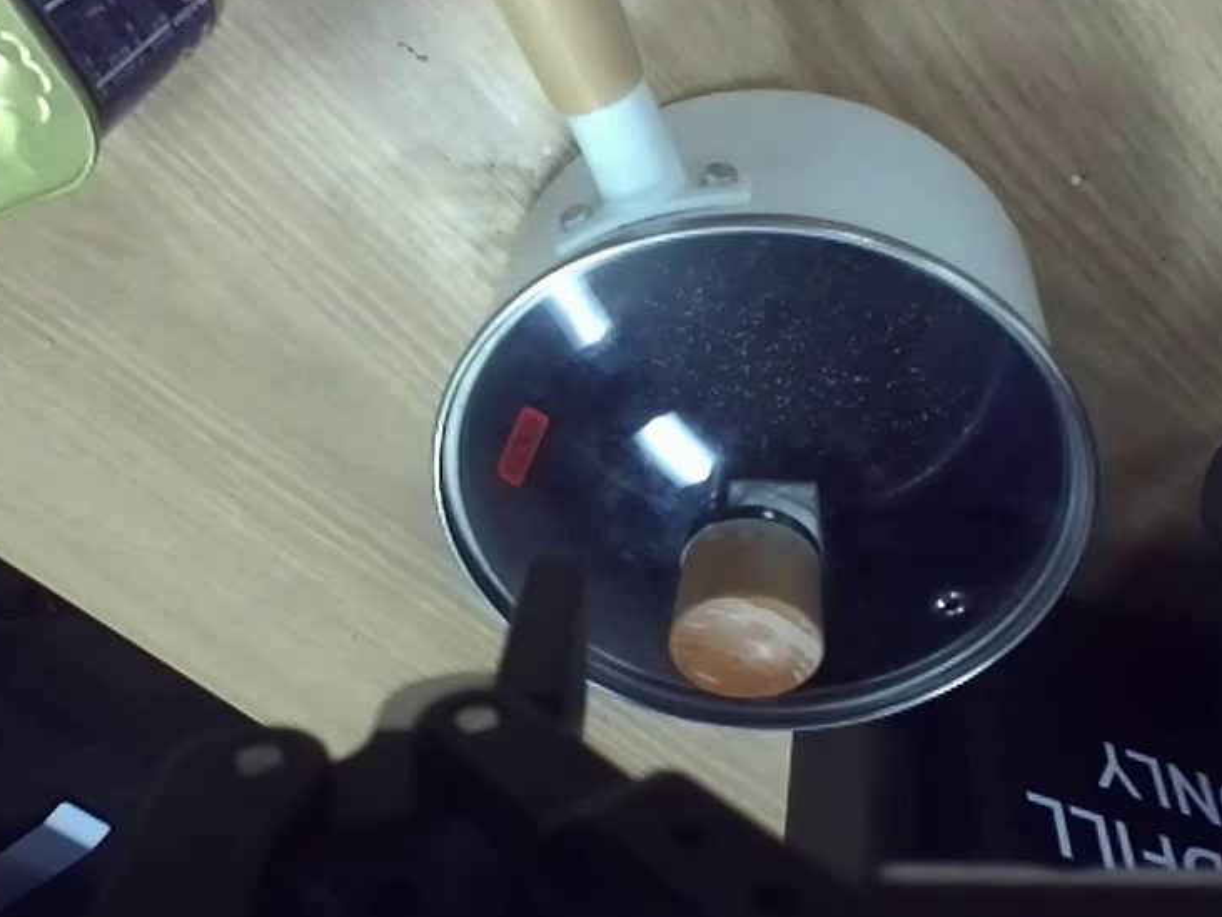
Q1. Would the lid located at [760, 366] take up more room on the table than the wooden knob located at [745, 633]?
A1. yes

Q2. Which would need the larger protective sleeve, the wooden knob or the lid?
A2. the lid

